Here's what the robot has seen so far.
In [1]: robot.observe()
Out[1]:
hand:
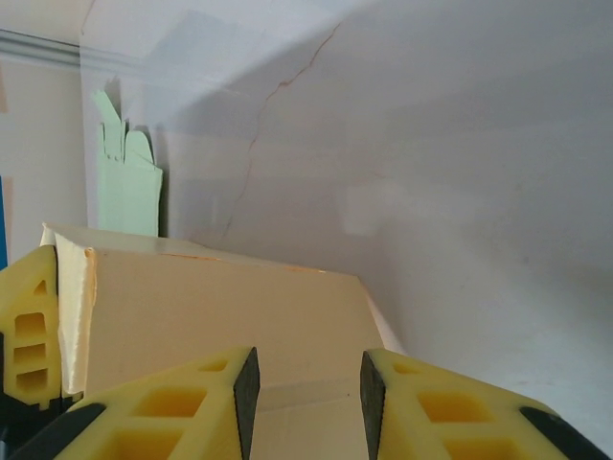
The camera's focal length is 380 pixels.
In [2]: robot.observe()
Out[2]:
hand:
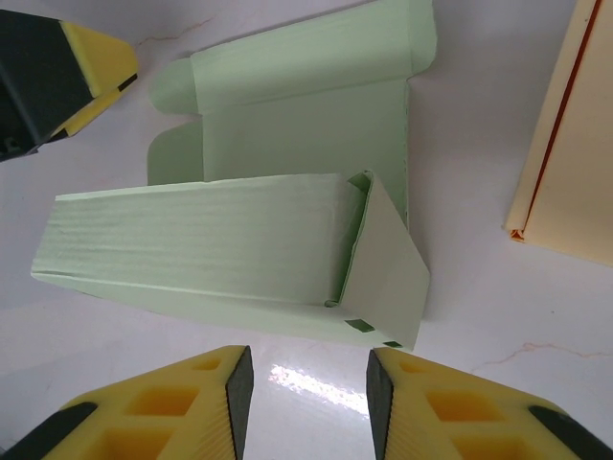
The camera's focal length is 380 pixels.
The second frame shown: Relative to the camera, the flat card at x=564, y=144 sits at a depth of 13 cm.
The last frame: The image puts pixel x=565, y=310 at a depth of 17 cm.
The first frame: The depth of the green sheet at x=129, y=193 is 44 cm.
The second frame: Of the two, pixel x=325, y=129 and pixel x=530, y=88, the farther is pixel x=325, y=129.
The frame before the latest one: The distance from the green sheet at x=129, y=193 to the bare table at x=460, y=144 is 41 cm.
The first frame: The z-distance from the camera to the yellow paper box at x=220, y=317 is 12 cm.
